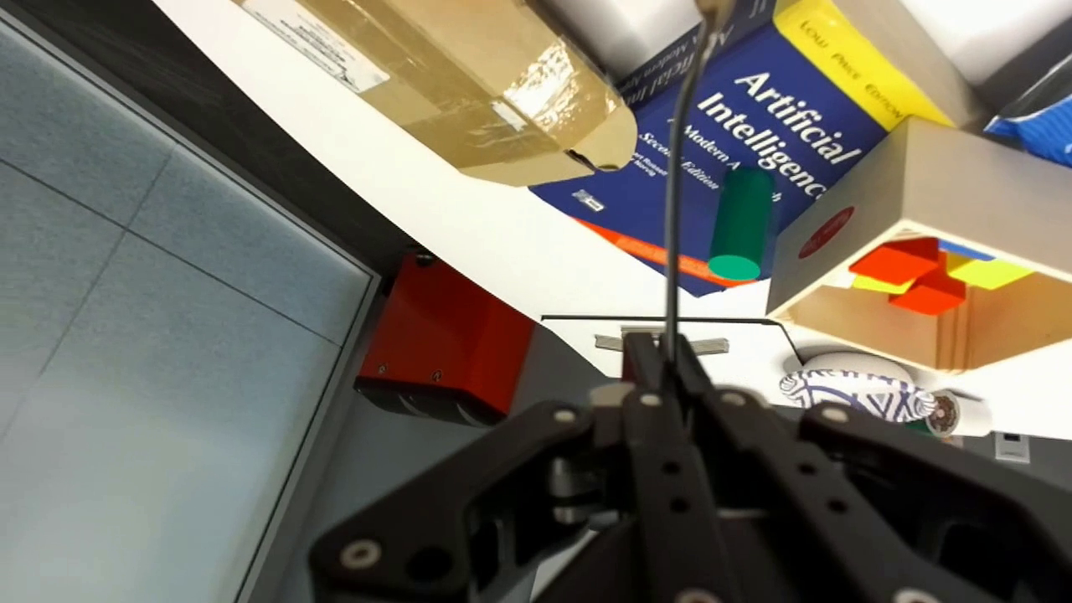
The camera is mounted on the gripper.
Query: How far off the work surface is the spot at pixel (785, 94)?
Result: 42 mm
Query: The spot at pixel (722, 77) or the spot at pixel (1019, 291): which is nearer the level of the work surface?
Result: the spot at pixel (722, 77)
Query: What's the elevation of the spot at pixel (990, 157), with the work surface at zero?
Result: 51 mm
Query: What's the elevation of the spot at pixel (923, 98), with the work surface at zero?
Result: 42 mm
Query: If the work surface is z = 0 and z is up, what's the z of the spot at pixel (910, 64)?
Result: 32 mm
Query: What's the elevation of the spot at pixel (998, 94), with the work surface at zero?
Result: 0 mm
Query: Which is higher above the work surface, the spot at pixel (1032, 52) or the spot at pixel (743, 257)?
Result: the spot at pixel (743, 257)
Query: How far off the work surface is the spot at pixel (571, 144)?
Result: 65 mm
